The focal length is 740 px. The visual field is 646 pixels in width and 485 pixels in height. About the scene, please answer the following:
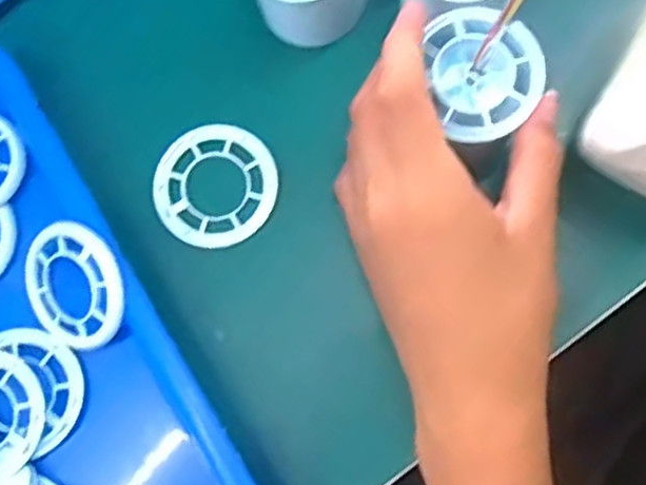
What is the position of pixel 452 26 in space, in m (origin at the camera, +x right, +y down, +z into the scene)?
(0.053, -0.088, 0.301)

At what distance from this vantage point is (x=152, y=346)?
0.32m

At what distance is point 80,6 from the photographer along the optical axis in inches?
15.53

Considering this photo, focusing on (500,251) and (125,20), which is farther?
(125,20)

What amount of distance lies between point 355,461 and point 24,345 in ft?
0.53

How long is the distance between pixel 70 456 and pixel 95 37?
0.22m

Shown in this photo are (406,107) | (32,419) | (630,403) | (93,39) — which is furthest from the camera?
(630,403)

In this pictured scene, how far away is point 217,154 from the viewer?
1.149ft

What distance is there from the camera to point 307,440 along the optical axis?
0.33 meters

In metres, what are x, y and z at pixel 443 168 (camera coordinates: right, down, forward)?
(0.045, -0.028, 0.279)

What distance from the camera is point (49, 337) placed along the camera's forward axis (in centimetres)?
33.9

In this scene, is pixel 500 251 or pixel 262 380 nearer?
pixel 500 251

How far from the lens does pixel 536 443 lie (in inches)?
11.03

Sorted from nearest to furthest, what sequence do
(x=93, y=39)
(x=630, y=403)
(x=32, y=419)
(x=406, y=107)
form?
(x=406, y=107) < (x=32, y=419) < (x=93, y=39) < (x=630, y=403)

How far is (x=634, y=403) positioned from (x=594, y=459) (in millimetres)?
42

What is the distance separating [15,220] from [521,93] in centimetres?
23.8

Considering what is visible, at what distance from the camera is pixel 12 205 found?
351 millimetres

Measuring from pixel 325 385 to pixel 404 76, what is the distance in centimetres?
14.4

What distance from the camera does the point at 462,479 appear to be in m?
0.28

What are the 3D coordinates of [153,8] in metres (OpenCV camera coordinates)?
(-0.098, -0.134, 0.422)

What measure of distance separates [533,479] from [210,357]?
0.15 m

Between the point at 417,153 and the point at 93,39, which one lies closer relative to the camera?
the point at 417,153

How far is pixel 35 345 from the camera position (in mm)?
339
